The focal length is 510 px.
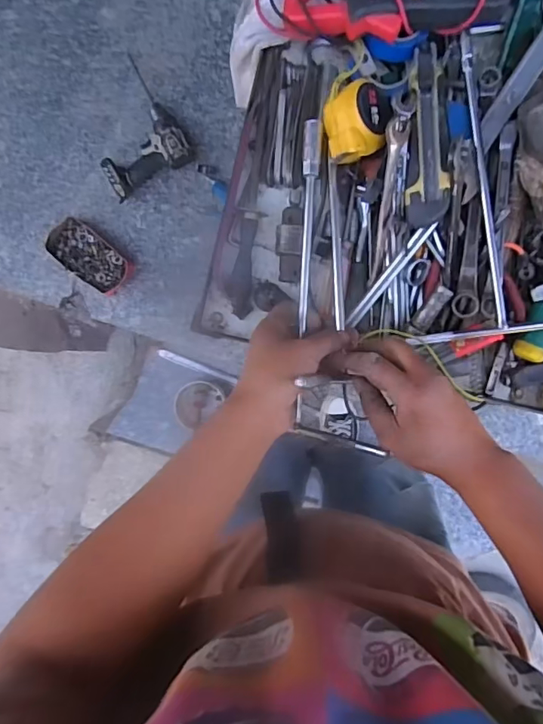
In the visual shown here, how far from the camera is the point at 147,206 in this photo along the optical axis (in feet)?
3.841

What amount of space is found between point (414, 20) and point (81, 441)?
4.284 feet

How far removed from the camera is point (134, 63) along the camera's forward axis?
1134 millimetres

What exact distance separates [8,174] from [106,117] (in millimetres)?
259

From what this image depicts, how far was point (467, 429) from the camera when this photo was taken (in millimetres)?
404

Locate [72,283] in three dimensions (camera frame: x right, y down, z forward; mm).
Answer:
(-460, -183, 1194)

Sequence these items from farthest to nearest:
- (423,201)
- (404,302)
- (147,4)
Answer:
(147,4)
(404,302)
(423,201)

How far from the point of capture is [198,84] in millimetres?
1135

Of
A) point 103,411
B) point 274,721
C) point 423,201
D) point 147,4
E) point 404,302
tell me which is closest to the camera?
point 274,721

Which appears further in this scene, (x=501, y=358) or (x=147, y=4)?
(x=147, y=4)

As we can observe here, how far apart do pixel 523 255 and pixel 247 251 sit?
266mm

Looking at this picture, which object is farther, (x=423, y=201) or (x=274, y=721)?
(x=423, y=201)

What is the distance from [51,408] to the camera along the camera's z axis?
136.2cm

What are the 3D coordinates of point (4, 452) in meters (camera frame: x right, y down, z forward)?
(-0.732, 0.248, 1.421)

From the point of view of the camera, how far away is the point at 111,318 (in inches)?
47.11

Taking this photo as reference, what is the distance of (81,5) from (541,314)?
1.182 meters

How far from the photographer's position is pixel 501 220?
450 millimetres

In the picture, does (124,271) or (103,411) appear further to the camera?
(103,411)

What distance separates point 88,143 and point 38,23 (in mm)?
263

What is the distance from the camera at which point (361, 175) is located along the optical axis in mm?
485

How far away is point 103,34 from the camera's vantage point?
1.125 m

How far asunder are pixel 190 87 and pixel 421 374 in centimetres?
100.1

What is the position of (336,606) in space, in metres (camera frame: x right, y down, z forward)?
(0.038, 0.143, 0.299)
